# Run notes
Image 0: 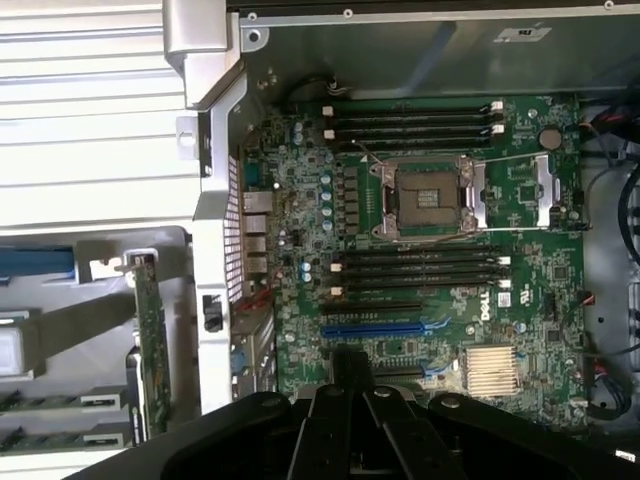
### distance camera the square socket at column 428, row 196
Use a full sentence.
The range from the camera to the square socket at column 428, row 196 is 35 cm.

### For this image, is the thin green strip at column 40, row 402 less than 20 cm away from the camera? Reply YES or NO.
NO

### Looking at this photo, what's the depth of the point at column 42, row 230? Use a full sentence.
Seen from the camera, the point at column 42, row 230 lies at a depth of 38 cm.

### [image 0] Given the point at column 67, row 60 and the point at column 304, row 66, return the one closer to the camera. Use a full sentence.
Comparing the point at column 67, row 60 and the point at column 304, row 66, the smaller distance from the camera belongs to the point at column 304, row 66.

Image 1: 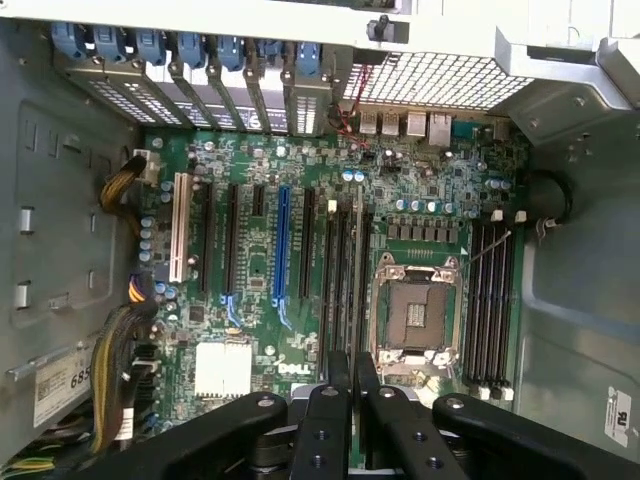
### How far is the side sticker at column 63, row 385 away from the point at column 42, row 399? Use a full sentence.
The Euclidean distance from the side sticker at column 63, row 385 to the point at column 42, row 399 measures 2 cm.

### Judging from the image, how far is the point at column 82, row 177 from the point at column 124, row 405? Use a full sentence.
The 3D distance between the point at column 82, row 177 and the point at column 124, row 405 comes to 16 cm.

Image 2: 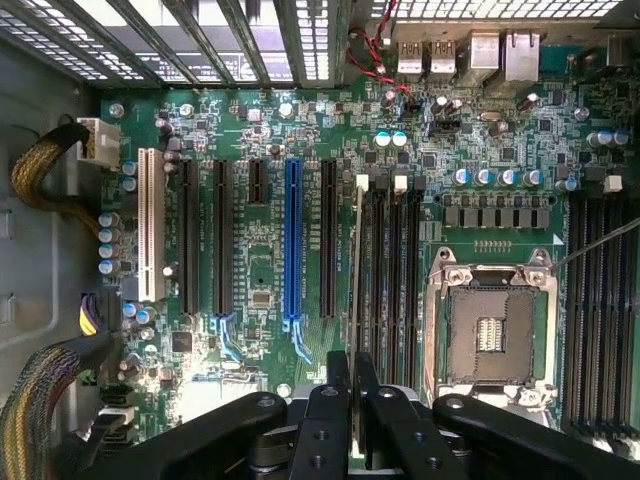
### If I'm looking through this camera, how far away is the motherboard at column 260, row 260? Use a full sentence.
The depth at the motherboard at column 260, row 260 is 23 cm.

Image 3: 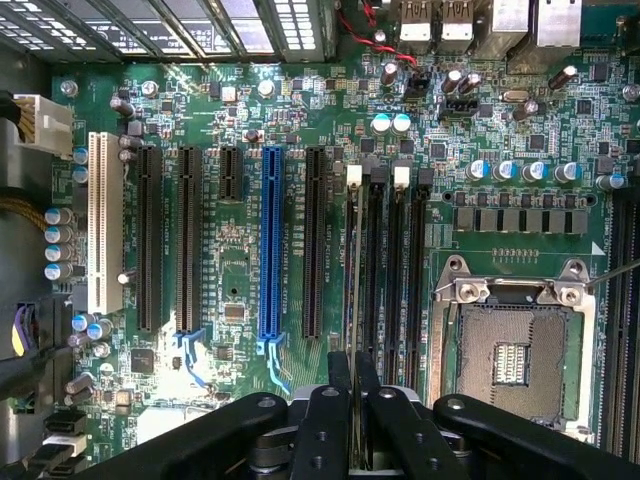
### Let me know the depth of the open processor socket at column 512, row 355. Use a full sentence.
In camera coordinates, the open processor socket at column 512, row 355 has a depth of 19 cm.

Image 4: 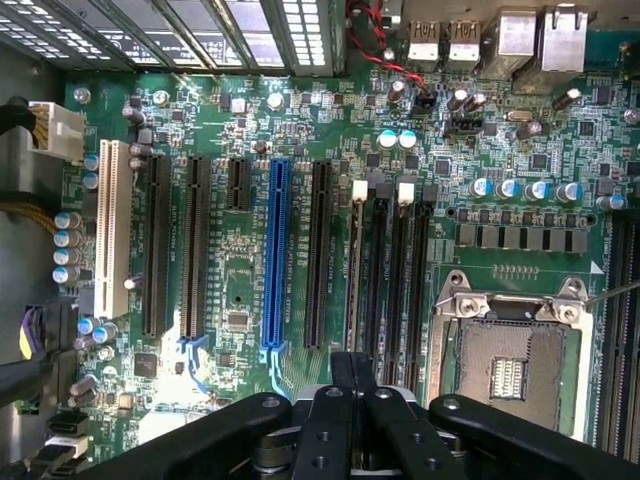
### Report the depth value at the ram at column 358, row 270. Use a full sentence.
The distance between the lens and the ram at column 358, row 270 is 19 cm.

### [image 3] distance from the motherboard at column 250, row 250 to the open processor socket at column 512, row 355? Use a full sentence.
A straight line from the motherboard at column 250, row 250 to the open processor socket at column 512, row 355 would be 14 cm long.

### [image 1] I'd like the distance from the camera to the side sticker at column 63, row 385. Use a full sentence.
Along the camera's viewing axis, the side sticker at column 63, row 385 is 24 cm out.

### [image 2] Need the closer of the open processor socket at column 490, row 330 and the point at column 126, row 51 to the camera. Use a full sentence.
Between the open processor socket at column 490, row 330 and the point at column 126, row 51, the lens is nearest to the point at column 126, row 51.

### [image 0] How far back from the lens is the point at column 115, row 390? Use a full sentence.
The picture puts the point at column 115, row 390 at a depth of 36 cm.

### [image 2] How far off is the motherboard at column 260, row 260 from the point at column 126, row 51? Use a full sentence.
Taking depth into account, the point at column 126, row 51 and the motherboard at column 260, row 260 are 13 cm apart.

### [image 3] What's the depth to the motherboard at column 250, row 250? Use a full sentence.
By my estimate, the motherboard at column 250, row 250 is 19 cm from the camera.

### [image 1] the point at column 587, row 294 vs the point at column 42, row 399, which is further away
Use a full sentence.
Comparing the point at column 42, row 399 and the point at column 587, row 294, the more distant object is the point at column 587, row 294.

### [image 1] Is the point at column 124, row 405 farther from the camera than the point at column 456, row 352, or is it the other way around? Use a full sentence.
Of the point at column 124, row 405 and the point at column 456, row 352, the more distant from the viewpoint is the point at column 456, row 352.

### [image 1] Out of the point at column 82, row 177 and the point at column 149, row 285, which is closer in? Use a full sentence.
Between the point at column 82, row 177 and the point at column 149, row 285, the one that comes first in depth is the point at column 82, row 177.

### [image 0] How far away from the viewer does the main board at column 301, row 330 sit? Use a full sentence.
The main board at column 301, row 330 lies at roughly 36 cm from the camera.

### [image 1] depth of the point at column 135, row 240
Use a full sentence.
The point at column 135, row 240 appears at a camera distance of 32 cm.

